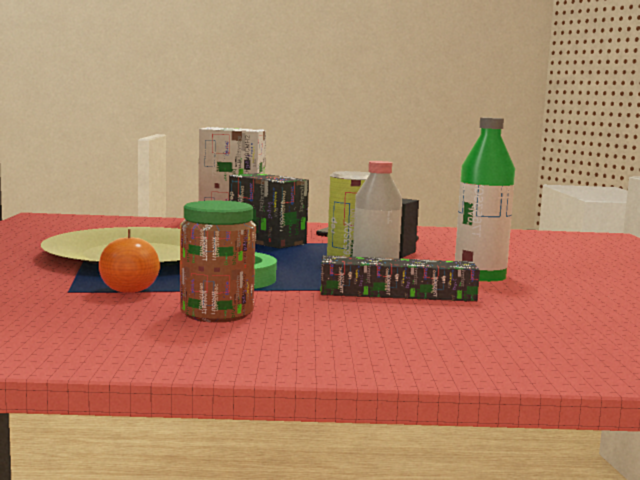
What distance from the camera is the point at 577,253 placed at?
3.998ft

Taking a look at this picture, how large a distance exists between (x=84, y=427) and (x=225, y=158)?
124.0 centimetres

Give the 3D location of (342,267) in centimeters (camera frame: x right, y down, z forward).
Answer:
(2.5, 3.1, 89.3)

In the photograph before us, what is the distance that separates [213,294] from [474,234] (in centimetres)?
38.1

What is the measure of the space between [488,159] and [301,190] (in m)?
0.308

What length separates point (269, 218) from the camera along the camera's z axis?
1164 millimetres

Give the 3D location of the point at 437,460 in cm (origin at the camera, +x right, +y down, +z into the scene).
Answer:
(31.2, 58.5, 209.5)

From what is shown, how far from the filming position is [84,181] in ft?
11.234

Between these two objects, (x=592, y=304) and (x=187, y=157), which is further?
(x=187, y=157)

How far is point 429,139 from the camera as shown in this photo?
439.1 cm

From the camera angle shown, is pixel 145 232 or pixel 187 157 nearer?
pixel 145 232

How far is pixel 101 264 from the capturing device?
859mm

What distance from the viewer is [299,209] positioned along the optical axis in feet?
3.872

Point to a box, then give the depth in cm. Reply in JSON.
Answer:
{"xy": [399, 278], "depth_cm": 89.4}

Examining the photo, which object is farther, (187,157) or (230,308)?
(187,157)

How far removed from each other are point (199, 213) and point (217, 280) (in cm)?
6.7

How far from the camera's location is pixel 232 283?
0.775 metres

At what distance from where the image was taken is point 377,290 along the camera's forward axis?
0.897 meters

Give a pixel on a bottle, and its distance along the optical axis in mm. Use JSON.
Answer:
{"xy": [486, 203], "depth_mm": 987}
